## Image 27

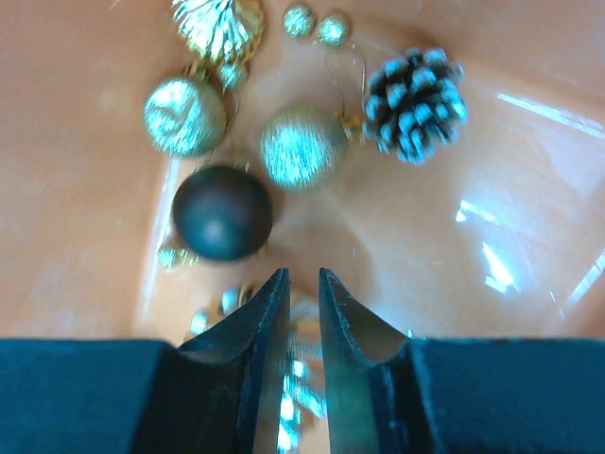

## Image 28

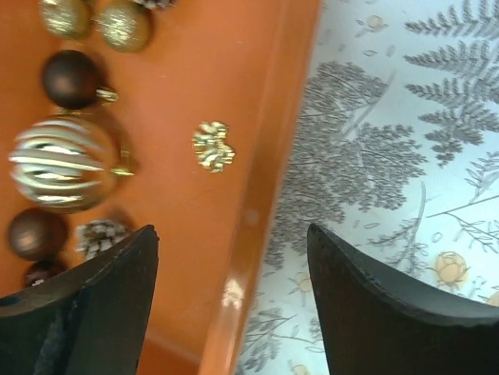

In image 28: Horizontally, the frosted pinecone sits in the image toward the left.
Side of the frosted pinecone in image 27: right.
